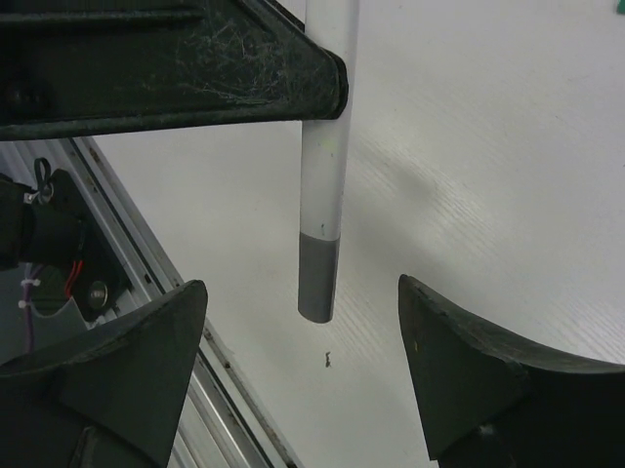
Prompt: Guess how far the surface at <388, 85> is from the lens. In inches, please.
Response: 12.3

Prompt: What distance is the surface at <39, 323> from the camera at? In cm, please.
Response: 45.1

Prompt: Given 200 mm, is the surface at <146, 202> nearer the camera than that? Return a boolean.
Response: false

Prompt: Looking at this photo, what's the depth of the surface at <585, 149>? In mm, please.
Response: 247

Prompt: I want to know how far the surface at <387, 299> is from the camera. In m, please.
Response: 0.287

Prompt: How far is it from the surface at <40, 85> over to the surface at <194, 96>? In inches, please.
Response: 1.4

